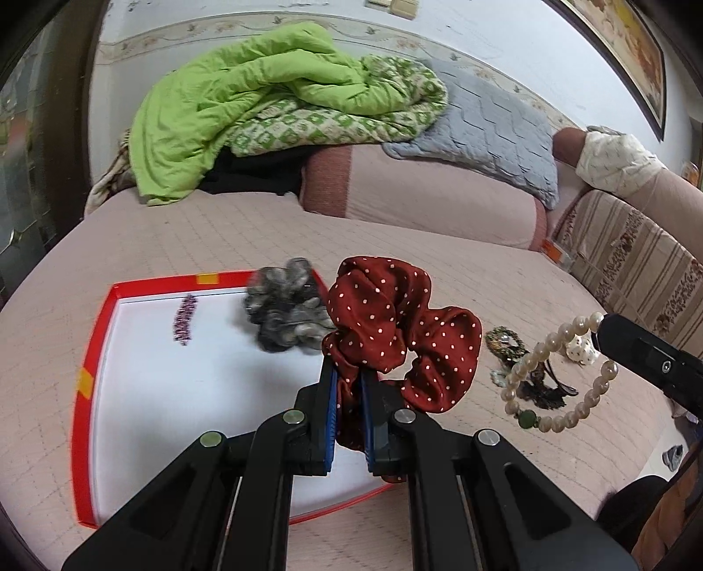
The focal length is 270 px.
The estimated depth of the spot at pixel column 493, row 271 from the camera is 53.7 cm.
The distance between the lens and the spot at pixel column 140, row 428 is 14.6 cm.
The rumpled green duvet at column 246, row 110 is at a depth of 51.4 cm.
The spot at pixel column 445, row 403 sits 10.7 cm from the camera.
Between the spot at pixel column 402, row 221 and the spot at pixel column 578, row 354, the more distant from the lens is the spot at pixel column 402, row 221.
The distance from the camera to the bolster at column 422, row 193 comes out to 62.5 cm.
